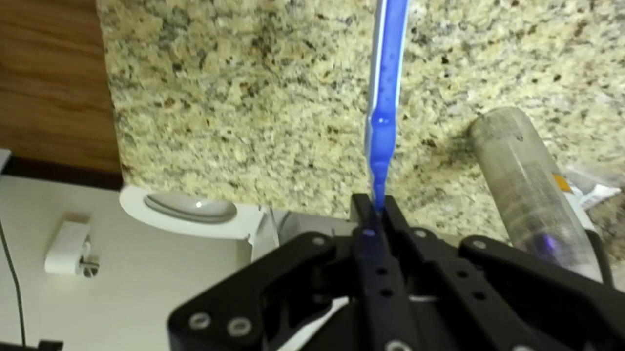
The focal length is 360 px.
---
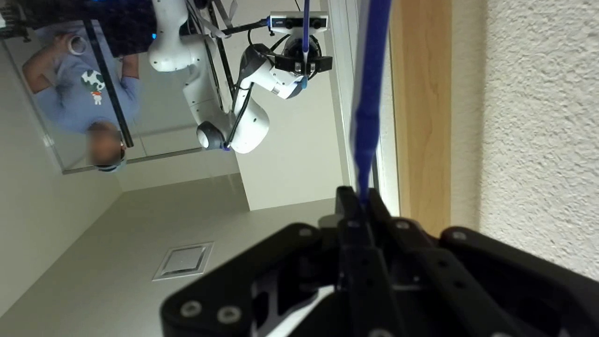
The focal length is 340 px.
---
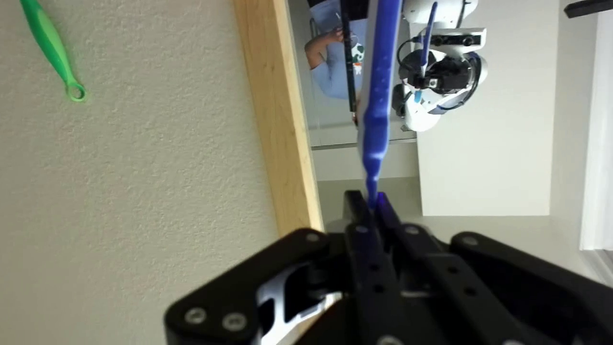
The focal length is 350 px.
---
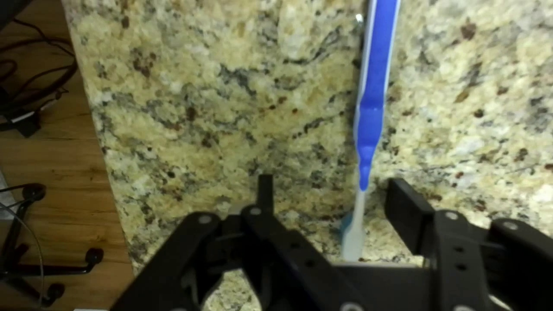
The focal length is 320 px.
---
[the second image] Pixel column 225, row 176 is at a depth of 3.69 m.
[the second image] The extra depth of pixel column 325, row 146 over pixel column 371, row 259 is 2.53 m.
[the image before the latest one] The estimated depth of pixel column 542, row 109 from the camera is 2.14 m.
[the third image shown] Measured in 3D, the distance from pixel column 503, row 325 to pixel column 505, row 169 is 2.62 m.
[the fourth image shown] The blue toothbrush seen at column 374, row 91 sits 0.13 m from the camera.
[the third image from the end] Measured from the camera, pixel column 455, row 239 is 0.12 m away.
